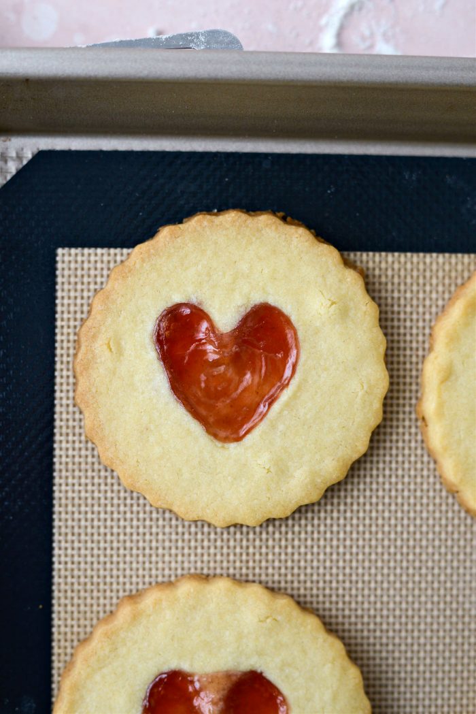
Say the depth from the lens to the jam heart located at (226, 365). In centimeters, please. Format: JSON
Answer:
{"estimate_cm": 24.6}
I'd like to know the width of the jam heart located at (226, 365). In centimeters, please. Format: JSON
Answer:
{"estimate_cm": 3.1}
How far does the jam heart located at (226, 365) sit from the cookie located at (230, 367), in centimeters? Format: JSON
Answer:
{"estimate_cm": 0.1}
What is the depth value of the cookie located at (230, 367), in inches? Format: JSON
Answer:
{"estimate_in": 9.7}
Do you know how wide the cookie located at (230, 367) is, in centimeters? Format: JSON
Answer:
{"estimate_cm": 7.0}
